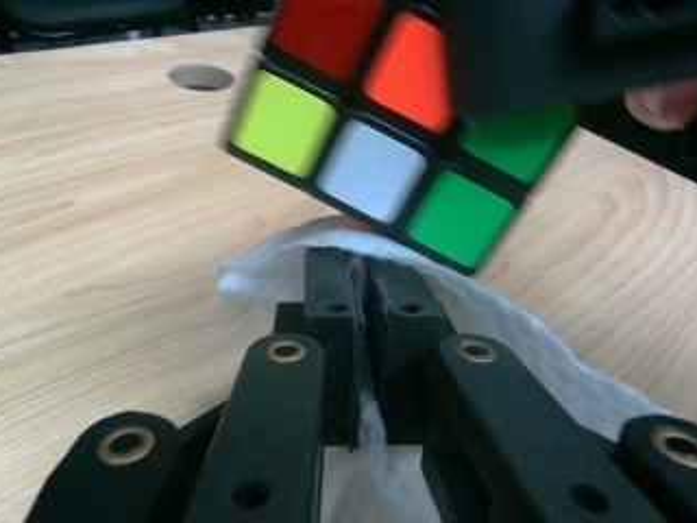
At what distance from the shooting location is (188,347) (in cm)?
17.8

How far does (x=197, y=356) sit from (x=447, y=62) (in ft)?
0.464

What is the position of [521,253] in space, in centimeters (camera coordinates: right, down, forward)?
(9.4, -0.4, 26.8)

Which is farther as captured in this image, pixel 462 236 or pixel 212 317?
pixel 212 317

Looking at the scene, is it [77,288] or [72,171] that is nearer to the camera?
[77,288]

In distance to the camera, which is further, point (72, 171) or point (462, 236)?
point (72, 171)

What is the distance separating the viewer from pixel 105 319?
0.179 metres

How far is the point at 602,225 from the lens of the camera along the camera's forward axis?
1.005 ft

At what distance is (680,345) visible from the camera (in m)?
0.238

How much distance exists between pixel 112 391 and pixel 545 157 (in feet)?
0.498

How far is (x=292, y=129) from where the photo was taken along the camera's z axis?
8.4 centimetres

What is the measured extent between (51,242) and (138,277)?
46 millimetres

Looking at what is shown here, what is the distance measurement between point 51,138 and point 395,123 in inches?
10.13

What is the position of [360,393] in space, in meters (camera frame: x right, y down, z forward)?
(0.002, 0.023, 0.085)

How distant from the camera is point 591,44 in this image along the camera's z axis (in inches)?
2.63

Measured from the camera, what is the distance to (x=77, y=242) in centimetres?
20.5

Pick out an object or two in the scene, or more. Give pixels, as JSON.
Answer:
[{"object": "white wipe", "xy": [521, 336]}]

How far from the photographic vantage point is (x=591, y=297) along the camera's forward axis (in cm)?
25.1
